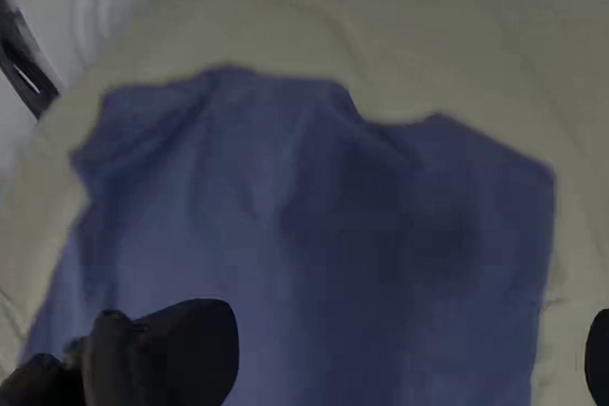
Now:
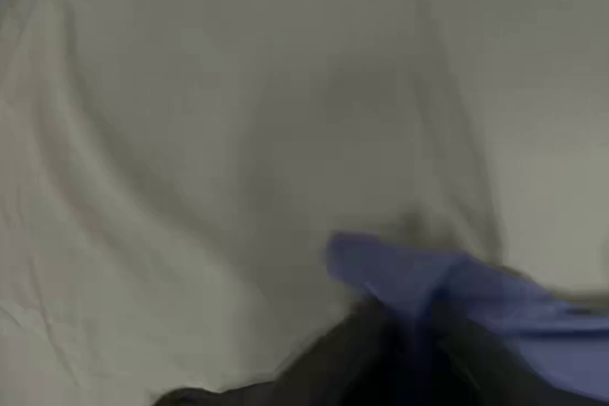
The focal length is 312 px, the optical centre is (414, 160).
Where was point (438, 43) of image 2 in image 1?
[582, 144]
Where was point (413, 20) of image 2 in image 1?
[570, 133]
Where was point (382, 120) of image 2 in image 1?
[575, 180]
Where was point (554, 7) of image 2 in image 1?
out of view
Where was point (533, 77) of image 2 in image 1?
out of view
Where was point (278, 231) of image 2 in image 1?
[551, 227]
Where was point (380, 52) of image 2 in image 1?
[563, 149]
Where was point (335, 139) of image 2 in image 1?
[561, 188]
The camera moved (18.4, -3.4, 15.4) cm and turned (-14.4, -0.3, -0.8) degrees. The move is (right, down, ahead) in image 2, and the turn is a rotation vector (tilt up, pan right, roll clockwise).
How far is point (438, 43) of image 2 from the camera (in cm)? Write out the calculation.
Same point in image 1: (582, 144)
Lens distortion: too large to triangulate
Estimated depth ≈ 15.8 cm
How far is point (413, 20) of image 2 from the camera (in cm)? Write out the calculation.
Same point in image 1: (570, 133)
Lens distortion: too large to triangulate
Estimated depth ≈ 16.2 cm
